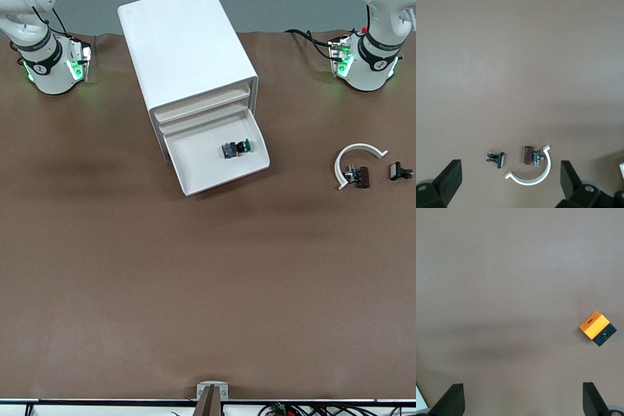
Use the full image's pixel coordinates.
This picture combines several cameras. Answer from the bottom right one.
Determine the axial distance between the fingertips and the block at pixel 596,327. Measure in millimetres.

404 millimetres.

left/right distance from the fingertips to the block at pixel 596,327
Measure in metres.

0.183 metres right.

